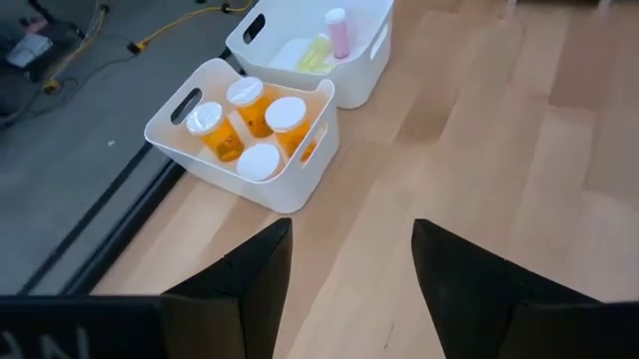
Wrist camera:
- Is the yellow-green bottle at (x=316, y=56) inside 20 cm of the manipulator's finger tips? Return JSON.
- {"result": false}
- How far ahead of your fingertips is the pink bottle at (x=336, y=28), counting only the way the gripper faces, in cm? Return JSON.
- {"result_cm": 38.6}
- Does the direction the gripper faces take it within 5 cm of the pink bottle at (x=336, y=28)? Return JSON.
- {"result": false}
